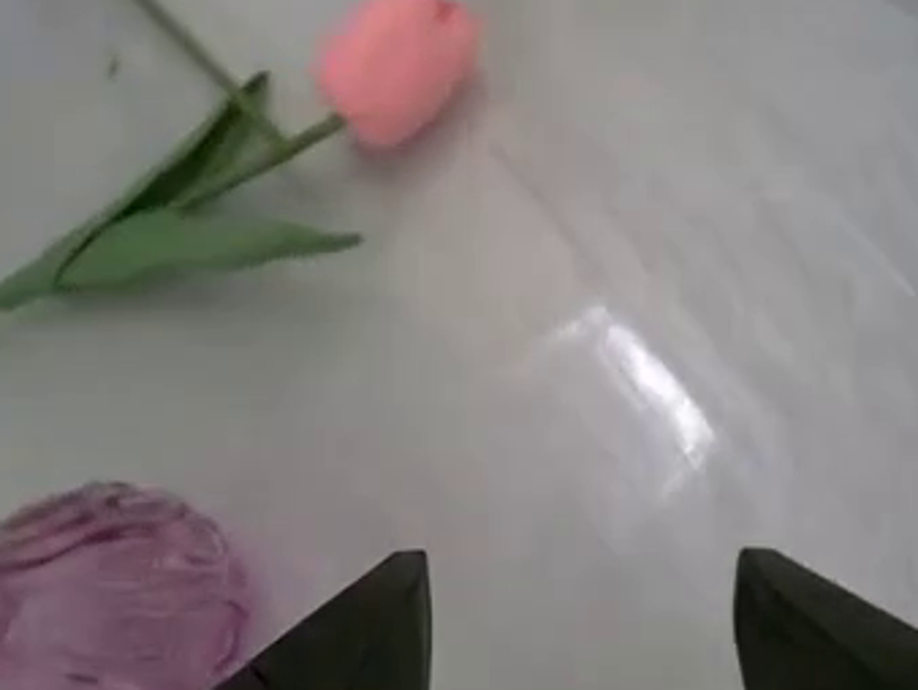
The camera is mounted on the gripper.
If a hook dragged the pink vase horizontally until it lined up with the picture's centre, would it move right or left? Answer: right
The pink vase sits toward which compass direction, east or west, if this photo was taken with the camera level and looking south? Answer: east
